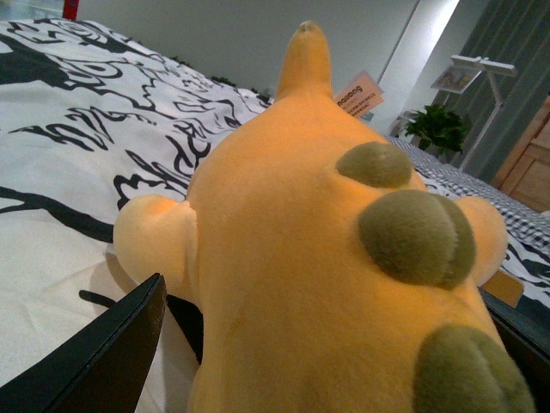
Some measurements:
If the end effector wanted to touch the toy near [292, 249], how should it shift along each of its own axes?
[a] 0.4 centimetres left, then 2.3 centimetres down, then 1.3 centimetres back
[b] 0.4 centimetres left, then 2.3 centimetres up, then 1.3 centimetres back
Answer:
[b]
